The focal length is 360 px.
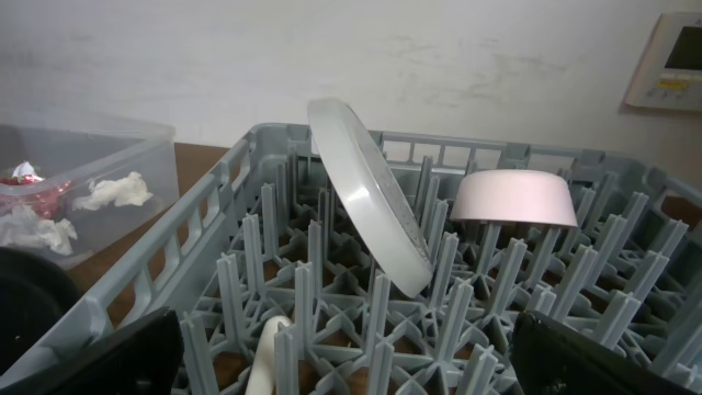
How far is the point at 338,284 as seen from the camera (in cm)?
33.3

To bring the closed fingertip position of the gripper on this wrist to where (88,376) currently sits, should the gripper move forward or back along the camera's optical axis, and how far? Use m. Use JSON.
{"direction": "back", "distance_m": 0.034}

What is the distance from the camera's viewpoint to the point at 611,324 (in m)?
0.234

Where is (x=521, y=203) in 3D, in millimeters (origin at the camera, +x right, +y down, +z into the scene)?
(153, 6, 313)

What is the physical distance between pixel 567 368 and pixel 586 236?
416 millimetres

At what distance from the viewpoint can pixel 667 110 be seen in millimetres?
545

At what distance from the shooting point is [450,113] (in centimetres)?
58.1

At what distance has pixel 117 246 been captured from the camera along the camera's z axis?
1.266ft

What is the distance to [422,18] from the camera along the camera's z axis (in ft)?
1.713

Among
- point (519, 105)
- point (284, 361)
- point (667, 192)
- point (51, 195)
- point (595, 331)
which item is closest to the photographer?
point (284, 361)

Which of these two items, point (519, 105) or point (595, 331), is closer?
point (595, 331)

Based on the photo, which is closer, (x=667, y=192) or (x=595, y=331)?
(x=595, y=331)

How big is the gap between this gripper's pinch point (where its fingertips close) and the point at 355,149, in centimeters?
15.9

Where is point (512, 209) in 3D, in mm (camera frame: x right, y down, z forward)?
(145, 10, 312)

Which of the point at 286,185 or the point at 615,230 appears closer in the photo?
the point at 615,230

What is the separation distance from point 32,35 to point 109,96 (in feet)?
0.480

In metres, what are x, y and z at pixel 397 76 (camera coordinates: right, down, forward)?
(0.079, -0.191, 0.563)

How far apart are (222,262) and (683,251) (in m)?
0.452

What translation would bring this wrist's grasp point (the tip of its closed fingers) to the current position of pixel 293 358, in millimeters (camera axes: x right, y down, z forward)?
(-30, 53, 99)

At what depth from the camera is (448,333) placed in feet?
0.818

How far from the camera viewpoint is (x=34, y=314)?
0.986ft

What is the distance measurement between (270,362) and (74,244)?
0.260 meters

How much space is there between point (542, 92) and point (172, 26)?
0.596 meters

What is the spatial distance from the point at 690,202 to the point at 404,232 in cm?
35.2

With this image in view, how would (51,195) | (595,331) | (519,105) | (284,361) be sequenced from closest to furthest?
1. (284,361)
2. (595,331)
3. (51,195)
4. (519,105)

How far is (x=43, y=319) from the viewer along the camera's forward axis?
0.969 ft

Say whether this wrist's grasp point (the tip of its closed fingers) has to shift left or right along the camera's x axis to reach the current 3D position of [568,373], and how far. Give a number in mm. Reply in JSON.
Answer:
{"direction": "right", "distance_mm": 46}
